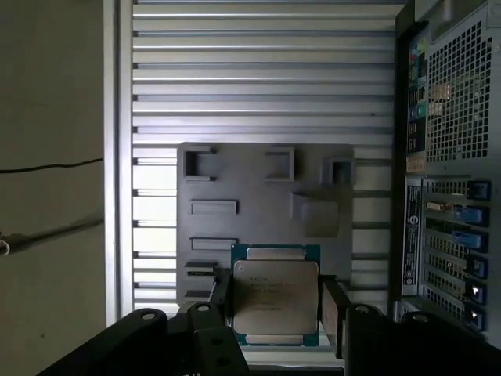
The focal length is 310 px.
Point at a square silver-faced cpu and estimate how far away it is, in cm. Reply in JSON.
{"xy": [275, 291], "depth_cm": 15.6}
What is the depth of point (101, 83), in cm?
120.0
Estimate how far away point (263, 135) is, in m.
0.385
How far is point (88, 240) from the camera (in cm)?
122.6
